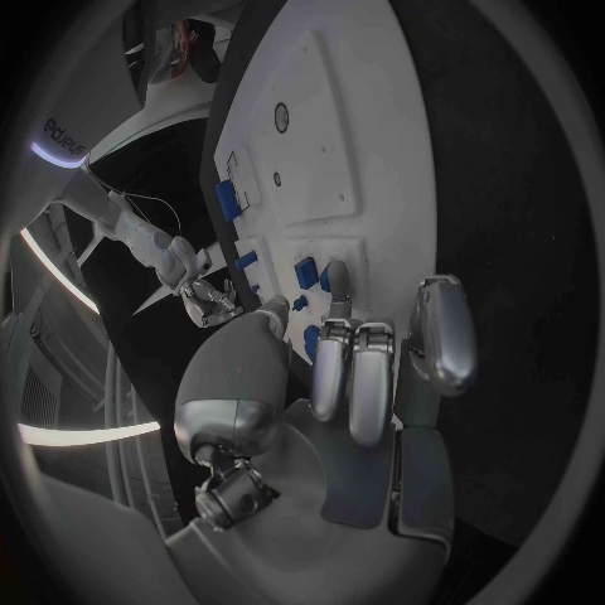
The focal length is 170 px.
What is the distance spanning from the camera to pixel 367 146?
87 millimetres

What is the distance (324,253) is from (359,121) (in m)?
0.090

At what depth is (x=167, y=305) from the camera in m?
0.987

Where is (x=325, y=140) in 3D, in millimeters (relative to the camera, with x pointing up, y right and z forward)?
(90, 14, 98)

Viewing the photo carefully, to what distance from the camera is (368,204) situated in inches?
4.20

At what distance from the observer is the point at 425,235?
8.4 cm

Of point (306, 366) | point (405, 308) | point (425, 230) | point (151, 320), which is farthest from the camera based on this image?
point (151, 320)

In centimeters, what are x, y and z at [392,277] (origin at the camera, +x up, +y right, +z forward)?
(1.5, 6.4, 11.6)

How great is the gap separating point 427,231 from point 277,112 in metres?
0.141

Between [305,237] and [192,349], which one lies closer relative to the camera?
[305,237]

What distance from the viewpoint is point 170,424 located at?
45.87 inches

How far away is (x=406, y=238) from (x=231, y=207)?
27.9cm

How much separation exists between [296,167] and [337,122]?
52 millimetres

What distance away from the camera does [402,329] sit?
0.411 feet

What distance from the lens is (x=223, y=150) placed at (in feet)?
0.794

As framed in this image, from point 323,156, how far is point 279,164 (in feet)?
0.193

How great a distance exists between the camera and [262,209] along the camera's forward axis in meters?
0.222

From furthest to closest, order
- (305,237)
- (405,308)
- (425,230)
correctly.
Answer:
(305,237) > (405,308) > (425,230)

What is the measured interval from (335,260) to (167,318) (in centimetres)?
135.1

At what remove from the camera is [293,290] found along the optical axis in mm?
249

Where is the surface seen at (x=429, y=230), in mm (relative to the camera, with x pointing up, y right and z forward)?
(34, 72, 81)

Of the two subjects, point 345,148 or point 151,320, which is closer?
point 345,148

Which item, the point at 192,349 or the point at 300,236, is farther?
the point at 192,349
